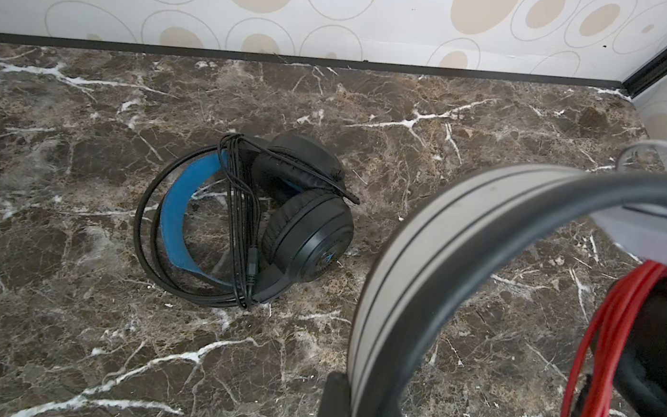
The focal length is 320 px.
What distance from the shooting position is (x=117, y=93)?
1.406ft

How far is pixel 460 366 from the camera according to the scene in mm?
370

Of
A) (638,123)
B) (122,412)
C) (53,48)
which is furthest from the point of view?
(638,123)

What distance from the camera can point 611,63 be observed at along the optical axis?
0.596 m

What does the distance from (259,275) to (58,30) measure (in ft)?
1.417

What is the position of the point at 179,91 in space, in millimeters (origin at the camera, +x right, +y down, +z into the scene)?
(-203, -146, 443)

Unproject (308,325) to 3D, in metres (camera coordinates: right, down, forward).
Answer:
(-0.026, 0.122, 0.363)

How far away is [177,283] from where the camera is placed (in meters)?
0.360

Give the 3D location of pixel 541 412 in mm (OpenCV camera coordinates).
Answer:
(249, 227, 364)

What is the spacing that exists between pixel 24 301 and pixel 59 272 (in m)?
0.035

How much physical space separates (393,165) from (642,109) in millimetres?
619

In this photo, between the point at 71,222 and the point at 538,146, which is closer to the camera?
the point at 71,222

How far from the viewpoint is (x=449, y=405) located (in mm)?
354

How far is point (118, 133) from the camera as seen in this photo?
1.344 feet

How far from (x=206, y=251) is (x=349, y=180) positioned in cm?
19.4

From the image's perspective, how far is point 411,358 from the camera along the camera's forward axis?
0.060 metres

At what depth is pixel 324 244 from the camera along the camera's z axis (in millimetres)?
309

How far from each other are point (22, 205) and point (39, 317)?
11.6 centimetres

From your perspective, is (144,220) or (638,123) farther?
(638,123)

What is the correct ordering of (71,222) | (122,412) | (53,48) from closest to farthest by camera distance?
1. (122,412)
2. (71,222)
3. (53,48)

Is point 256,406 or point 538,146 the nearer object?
point 256,406

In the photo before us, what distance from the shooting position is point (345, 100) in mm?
482

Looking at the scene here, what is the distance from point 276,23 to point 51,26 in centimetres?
29.1
